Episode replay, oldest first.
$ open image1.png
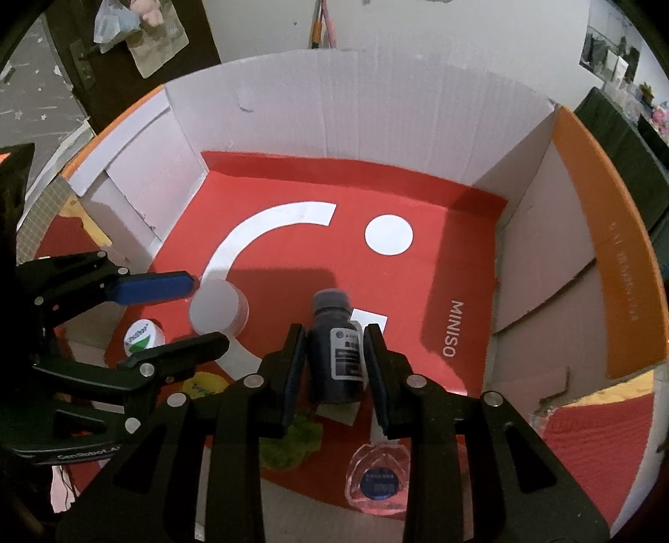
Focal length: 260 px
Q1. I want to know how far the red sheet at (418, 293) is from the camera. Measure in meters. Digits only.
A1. 0.149

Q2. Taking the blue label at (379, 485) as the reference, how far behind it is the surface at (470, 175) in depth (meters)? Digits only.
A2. 0.061

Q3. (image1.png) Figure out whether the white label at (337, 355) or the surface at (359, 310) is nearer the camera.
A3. white label at (337, 355)

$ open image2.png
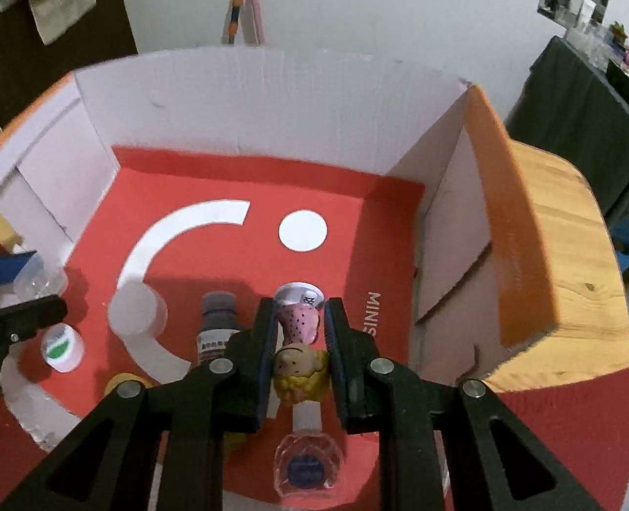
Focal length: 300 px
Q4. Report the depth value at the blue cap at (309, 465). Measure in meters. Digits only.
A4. 0.113

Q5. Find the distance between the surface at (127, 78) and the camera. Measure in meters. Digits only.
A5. 0.155

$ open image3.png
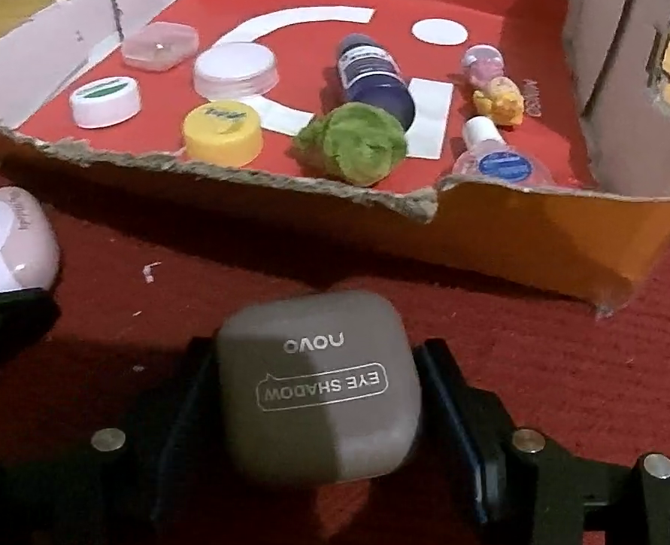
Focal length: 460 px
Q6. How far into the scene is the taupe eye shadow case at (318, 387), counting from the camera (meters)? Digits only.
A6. 0.103

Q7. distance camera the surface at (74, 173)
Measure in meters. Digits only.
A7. 0.155

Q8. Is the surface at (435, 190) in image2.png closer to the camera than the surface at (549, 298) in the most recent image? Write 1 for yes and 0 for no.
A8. 0

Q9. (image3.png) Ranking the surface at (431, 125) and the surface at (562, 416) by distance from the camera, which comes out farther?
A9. surface at (431, 125)

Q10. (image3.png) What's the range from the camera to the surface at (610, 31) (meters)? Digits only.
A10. 0.170

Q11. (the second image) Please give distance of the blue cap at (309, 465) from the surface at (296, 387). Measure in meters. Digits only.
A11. 0.060

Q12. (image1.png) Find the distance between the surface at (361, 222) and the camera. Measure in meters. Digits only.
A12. 0.178

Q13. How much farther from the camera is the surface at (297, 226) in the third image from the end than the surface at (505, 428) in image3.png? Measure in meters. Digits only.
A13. 0.098

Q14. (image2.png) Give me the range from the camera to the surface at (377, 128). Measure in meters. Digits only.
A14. 0.165

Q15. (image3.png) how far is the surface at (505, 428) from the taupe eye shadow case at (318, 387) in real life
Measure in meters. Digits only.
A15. 0.042

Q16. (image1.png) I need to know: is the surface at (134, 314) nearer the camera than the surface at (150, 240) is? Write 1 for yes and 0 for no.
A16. 1

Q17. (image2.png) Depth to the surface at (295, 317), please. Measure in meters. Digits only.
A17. 0.109

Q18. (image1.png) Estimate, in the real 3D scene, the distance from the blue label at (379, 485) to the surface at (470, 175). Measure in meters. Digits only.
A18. 0.179

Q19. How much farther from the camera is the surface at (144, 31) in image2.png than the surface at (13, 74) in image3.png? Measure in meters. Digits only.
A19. 0.832

